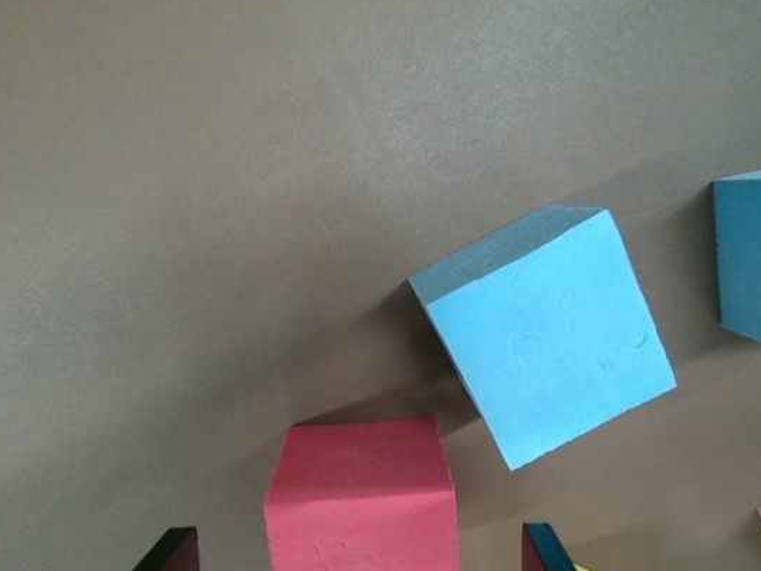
Pushing the blue block at [550, 355] away from the red block at [361, 551]: left or right, camera view?
(a) left
(b) right
-> b
For someone facing the camera, would it be right to tell them the blue block at [550, 355] is on their left compared to the red block at [361, 551]?
(a) yes
(b) no
-> a
